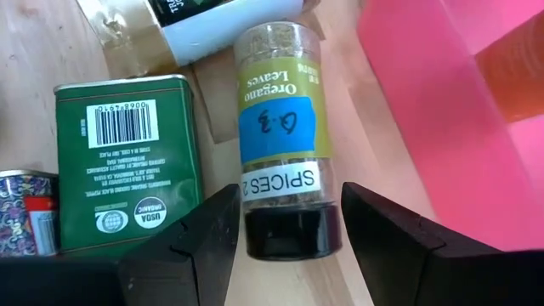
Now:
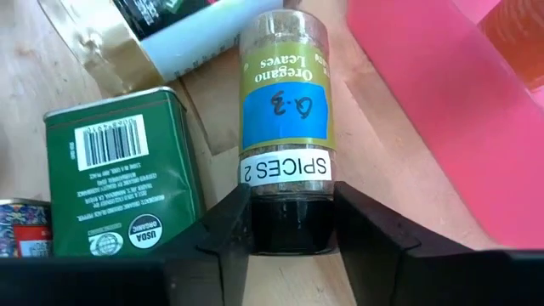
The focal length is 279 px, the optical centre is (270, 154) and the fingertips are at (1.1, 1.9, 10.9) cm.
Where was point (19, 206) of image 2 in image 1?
[29, 177]
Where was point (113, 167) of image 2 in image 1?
[123, 148]
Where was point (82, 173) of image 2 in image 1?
[92, 151]
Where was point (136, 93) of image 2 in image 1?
[150, 77]
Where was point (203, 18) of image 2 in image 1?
[224, 13]
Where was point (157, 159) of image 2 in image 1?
[167, 145]
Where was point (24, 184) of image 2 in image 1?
[22, 149]
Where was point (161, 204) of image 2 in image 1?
[167, 189]
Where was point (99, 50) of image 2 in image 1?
[120, 32]
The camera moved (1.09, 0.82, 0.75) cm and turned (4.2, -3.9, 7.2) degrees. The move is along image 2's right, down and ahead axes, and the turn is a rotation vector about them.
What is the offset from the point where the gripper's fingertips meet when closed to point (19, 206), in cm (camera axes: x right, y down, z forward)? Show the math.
Same point in image 1: (29, 177)
Lens distortion: small
Corrected for the turn = (29, 177) rotated by (-4.2, 3.9, -7.2) degrees = (63, 224)
Shift in x = 63 - 19 = 44 px
Pixels from centre = 63 - 270 = -207 px
Depth = (focal length * move right - pixels from centre * move ahead) / shift = (279 * 1.09 - (-207) * 0.75) / 44 = (304.11 - (-155.25)) / 44 = 459.36 / 44 = 10.4 cm
Right of the camera: about -9.5 cm
Down from the camera: about 2.0 cm
Offset = (right, down, depth) - fingertips = (-9.5, 2.0, 10.4) - (1.1, 1.9, 10.9) = (-10.6, 0.1, -0.5) cm
Between the fingers? no
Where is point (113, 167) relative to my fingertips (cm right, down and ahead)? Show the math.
Same point in image 1: (123, 148)
Lens distortion: small
Corrected for the turn = (123, 148) rotated by (-4.2, 3.9, -7.2) degrees = (148, 185)
Shift in x = 148 - 113 = 35 px
Pixels from centre = 148 - 270 = -122 px
Depth = (focal length * move right - pixels from centre * move ahead) / shift = (279 * 1.09 - (-122) * 0.75) / 35 = (304.11 - (-91.5)) / 35 = 395.61 / 35 = 11.3 cm
Right of the camera = (x - centre x) * depth / focal length = (113 - 270) * 11.3 / 279 = -6.4 cm
Down from the camera = (y - centre y) * depth / focal length = (167 - 154) * 11.3 / 279 = 0.5 cm
Offset = (right, down, depth) - fingertips = (-6.4, 0.5, 11.3) - (1.1, 1.9, 10.9) = (-7.5, -1.4, 0.4) cm
Between the fingers? no
